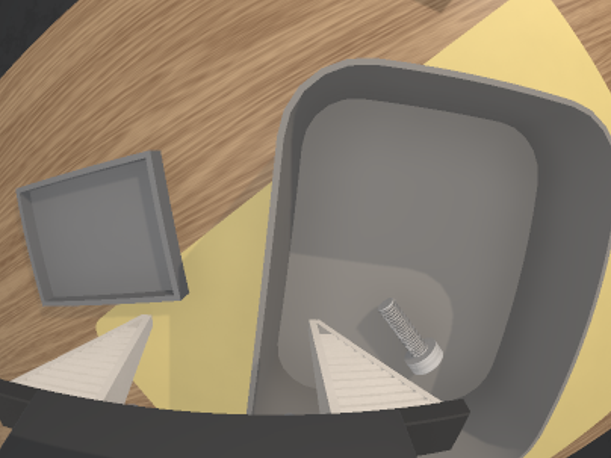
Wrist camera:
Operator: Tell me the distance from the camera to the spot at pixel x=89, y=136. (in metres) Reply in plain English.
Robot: That's 0.224 m.
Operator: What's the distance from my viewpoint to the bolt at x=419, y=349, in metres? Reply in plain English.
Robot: Its depth is about 0.211 m.
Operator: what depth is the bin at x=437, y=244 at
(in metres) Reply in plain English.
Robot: The depth is 0.215 m.
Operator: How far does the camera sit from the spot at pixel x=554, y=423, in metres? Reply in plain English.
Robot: It's roughly 0.236 m from the lens.
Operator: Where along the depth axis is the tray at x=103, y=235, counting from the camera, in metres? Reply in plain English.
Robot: The depth is 0.232 m.
